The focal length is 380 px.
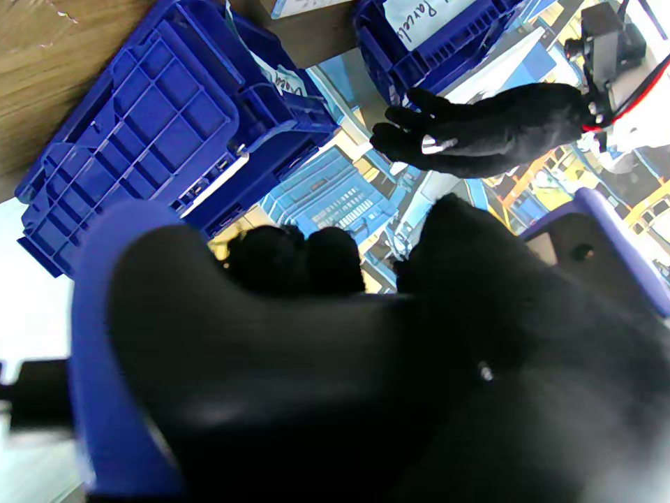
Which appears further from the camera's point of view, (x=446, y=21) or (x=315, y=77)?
(x=315, y=77)

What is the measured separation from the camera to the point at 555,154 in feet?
2.95

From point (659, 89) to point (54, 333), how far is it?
64.0cm

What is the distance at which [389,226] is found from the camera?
0.67 meters

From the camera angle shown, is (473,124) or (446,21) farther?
(446,21)

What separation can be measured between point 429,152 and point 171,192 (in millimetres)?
230

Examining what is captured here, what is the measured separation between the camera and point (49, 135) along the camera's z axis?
13.99 inches

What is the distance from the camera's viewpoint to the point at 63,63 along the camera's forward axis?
0.962 feet

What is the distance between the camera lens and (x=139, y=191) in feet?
1.04

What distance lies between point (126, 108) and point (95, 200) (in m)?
0.09

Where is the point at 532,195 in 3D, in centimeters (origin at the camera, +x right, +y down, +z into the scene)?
(42.4, -12.0, 83.3)

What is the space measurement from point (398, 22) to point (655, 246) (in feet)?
2.69

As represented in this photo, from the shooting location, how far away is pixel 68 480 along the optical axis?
0.42 metres

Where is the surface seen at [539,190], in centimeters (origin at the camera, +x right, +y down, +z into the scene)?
(44.3, -13.3, 84.2)

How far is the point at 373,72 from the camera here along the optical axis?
1.946 feet

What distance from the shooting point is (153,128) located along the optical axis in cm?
29.3

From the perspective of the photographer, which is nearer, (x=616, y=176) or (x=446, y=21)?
(x=446, y=21)

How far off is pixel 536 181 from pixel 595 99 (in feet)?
1.97

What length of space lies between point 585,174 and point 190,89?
3.089ft

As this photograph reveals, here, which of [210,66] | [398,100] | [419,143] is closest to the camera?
[210,66]

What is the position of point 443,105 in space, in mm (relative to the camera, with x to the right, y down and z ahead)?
(110, -149, 391)

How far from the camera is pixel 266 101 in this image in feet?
1.01

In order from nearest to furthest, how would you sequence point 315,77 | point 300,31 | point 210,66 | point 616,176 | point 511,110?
1. point 210,66
2. point 511,110
3. point 300,31
4. point 315,77
5. point 616,176
